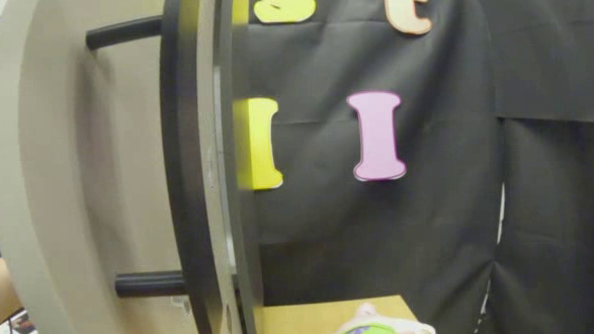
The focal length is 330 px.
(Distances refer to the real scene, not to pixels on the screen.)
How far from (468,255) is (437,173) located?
264mm

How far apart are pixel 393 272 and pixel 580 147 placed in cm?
58.7

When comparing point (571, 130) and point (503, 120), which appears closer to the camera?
point (571, 130)

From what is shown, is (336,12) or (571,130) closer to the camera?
(571,130)

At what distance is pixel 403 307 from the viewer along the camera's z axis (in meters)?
0.63

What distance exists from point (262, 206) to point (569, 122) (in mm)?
759

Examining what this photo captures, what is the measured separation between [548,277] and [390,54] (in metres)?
0.74

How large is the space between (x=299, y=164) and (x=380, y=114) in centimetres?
23.0

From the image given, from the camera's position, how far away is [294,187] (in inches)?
28.89

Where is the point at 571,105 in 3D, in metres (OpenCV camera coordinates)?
(0.609, -0.213, 0.540)

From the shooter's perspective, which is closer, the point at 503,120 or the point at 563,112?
the point at 563,112

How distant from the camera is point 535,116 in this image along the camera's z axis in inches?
25.07

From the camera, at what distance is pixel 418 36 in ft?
2.47

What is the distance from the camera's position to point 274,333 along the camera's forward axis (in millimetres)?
569

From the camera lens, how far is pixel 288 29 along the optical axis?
0.75 m

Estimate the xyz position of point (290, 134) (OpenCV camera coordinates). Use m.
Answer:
(-0.014, -0.086, 0.737)

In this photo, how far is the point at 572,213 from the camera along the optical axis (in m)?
0.55

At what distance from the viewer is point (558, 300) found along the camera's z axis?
54.2 cm

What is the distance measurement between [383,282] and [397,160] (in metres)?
0.34

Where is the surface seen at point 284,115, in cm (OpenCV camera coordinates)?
(-2.8, -13.4, 73.9)

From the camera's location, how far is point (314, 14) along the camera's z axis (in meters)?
0.75
